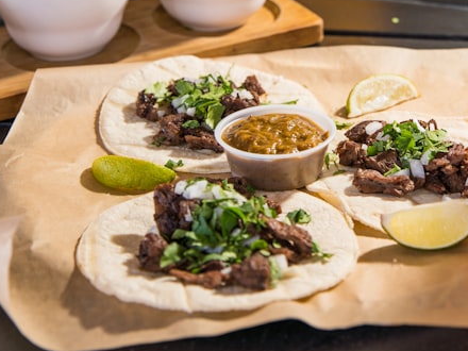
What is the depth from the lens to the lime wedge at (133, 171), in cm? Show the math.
Opposite edges: (90, 166), (173, 180)
True span parallel to the image plane: about 4.4 cm
Span in the image = sqrt((173 - 90)^2 + (180 - 166)^2) = 84 px
Focal length: about 1190 px
Distance = focal length * true span / span in the image = 1190 * 4.4 / 84 = 62.3 cm
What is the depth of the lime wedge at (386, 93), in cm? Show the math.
Opposite edges: (344, 108), (417, 90)
True span parallel to the image plane: about 4.6 cm
Span in the image = sqrt((417 - 344)^2 + (108 - 90)^2) = 75 px
Distance = focal length * true span / span in the image = 1190 * 4.6 / 75 = 73.0 cm
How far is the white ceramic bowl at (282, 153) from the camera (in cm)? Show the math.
Opposite edges: (214, 134), (335, 134)
True span parallel to the image plane: about 6.3 cm
Span in the image = 335 - 214 = 121 px
Distance = focal length * true span / span in the image = 1190 * 6.3 / 121 = 62.0 cm
